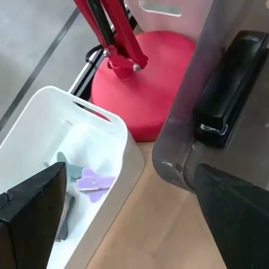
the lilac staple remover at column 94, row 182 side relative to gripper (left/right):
Left.
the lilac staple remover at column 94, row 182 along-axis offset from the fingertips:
13.1 centimetres.
